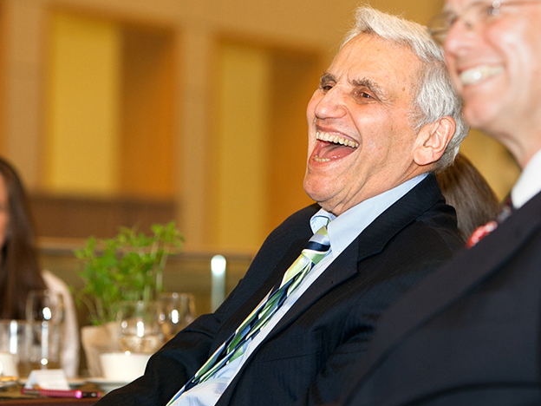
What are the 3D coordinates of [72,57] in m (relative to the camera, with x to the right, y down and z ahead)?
(-2.14, -1.57, 10.41)

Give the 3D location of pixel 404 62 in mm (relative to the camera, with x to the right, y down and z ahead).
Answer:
(313, -329, 2225)

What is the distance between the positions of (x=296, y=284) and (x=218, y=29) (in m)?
8.26

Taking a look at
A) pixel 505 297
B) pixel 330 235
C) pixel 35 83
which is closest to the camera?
pixel 505 297

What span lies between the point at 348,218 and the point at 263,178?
948 cm

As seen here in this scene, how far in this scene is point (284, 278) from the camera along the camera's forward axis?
213 centimetres

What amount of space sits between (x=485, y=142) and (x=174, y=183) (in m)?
4.59

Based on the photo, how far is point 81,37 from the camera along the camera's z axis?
1037cm

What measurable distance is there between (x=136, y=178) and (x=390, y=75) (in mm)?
8205

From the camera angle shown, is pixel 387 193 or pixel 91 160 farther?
pixel 91 160

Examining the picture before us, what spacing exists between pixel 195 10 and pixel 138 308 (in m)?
7.53

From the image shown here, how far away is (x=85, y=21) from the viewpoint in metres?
9.47

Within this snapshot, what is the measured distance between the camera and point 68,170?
10533 millimetres

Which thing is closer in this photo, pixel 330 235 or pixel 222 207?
pixel 330 235

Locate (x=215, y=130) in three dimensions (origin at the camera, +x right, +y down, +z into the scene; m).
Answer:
(-0.58, -0.77, 10.19)

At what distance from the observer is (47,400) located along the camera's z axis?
88.9 inches

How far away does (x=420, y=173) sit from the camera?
226 cm

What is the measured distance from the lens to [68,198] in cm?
866

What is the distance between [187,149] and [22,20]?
2076mm

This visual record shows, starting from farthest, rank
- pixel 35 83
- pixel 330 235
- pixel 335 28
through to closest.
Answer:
1. pixel 335 28
2. pixel 35 83
3. pixel 330 235

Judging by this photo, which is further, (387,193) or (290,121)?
(290,121)

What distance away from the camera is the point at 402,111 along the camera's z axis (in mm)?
2212

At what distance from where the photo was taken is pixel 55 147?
10.5m
